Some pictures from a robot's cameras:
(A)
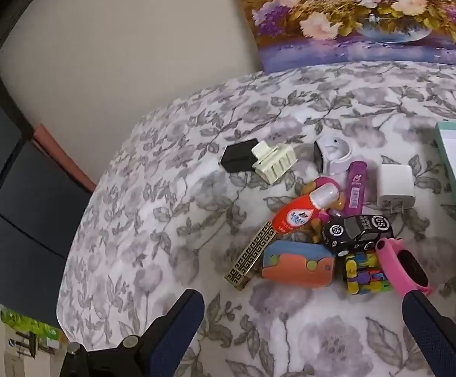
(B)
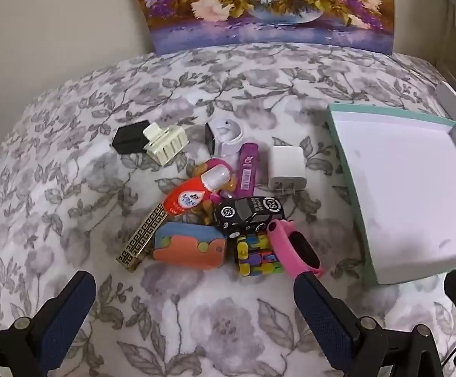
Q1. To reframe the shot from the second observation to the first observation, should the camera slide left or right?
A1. Left

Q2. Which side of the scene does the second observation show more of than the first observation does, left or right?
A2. Right

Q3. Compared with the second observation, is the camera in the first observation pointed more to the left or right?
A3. Left

